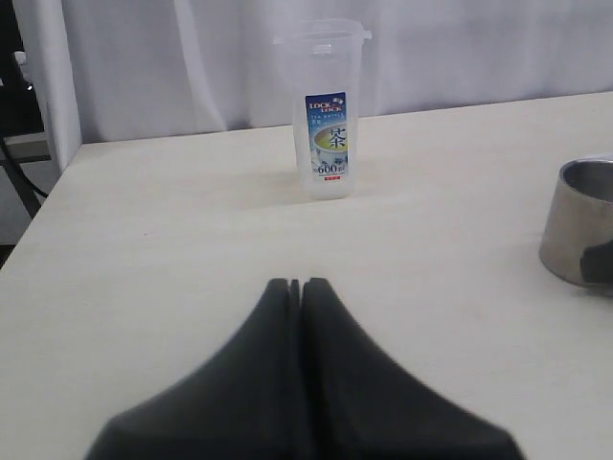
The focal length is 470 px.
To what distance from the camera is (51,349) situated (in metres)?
0.353

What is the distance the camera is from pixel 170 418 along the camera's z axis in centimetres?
5.9

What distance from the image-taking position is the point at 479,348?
0.328m

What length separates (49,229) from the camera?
48.7cm

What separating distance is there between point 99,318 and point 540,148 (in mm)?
511

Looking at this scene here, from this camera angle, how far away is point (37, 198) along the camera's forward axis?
71.1 cm

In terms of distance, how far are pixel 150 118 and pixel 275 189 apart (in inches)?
9.38

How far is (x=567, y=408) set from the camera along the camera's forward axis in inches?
11.29

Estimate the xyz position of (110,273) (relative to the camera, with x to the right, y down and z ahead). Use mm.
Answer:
(-172, 58, 422)

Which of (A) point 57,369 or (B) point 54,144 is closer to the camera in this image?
(A) point 57,369

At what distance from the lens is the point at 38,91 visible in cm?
59.2

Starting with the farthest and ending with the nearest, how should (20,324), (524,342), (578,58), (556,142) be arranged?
(578,58) → (556,142) → (20,324) → (524,342)

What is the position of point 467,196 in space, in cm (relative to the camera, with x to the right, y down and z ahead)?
(16.9, -1.2, 48.9)

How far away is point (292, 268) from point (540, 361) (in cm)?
19.8

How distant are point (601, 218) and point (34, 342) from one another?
0.431 m

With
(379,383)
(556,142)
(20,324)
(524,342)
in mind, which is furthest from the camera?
(556,142)

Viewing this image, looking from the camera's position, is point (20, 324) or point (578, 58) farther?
point (578, 58)

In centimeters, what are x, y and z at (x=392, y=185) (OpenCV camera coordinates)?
(9.6, -2.6, 51.9)

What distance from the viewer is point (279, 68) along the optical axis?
62.9 cm

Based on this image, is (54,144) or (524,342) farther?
(54,144)

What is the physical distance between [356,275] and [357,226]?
0.234ft

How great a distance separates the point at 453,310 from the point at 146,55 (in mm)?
479

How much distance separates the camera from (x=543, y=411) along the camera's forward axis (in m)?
0.287
